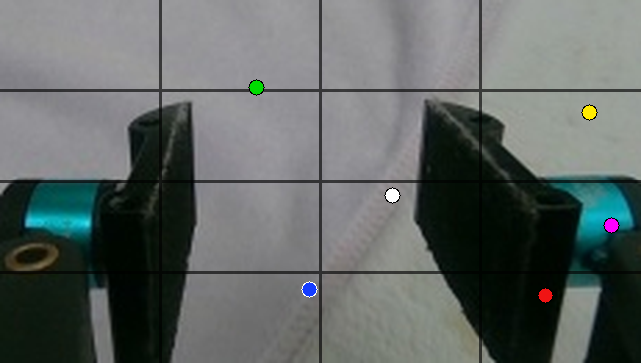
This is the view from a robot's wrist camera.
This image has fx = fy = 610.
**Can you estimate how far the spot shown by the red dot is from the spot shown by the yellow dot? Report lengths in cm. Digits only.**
12.8

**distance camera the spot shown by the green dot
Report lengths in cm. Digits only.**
19.3

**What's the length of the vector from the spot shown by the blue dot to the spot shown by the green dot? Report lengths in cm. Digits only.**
7.2

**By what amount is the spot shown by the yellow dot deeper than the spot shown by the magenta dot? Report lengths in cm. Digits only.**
10.7

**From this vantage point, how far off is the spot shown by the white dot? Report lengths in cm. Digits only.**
16.9

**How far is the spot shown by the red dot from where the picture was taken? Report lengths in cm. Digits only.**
7.6

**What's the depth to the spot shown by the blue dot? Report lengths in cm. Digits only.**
15.3

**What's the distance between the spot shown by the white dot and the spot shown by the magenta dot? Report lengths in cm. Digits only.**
9.1

